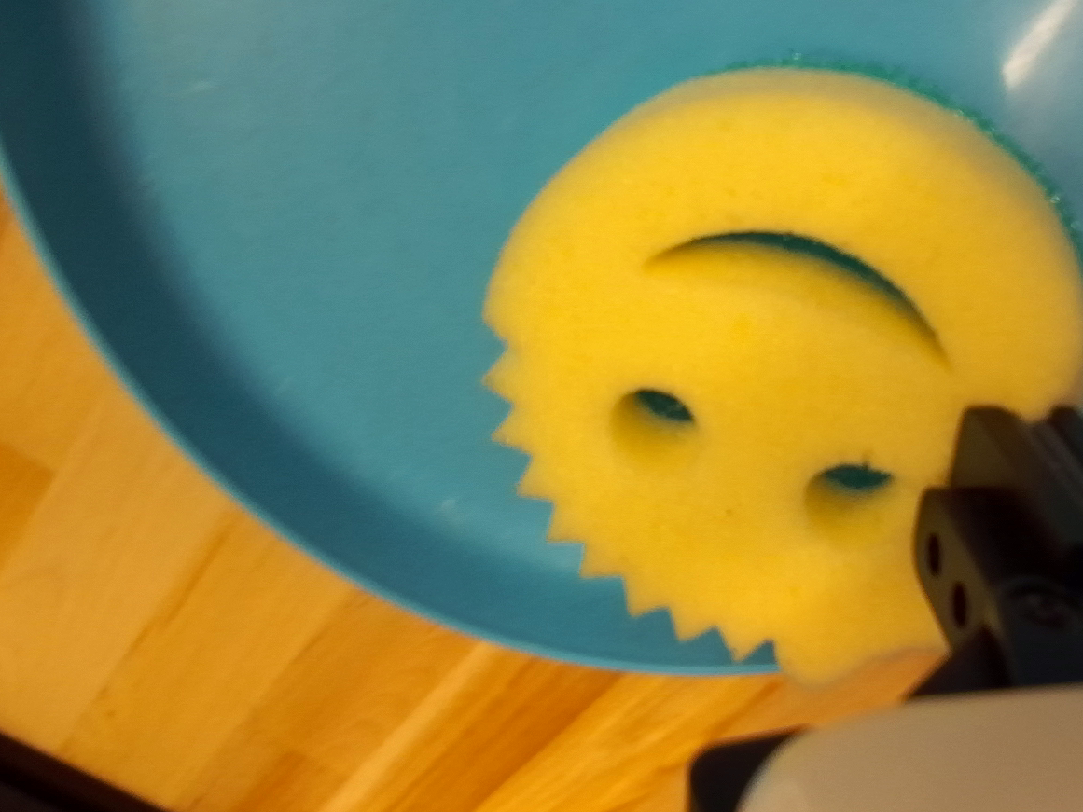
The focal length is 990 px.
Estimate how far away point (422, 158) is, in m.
0.187
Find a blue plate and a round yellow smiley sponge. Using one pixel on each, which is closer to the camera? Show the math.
Blue plate: at (281, 158), depth: about 18.8 cm
Round yellow smiley sponge: at (784, 284), depth: about 15.0 cm
Depths: 15.0 < 18.8
Answer: round yellow smiley sponge
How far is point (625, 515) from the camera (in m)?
0.179
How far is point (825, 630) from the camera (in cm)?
18.0
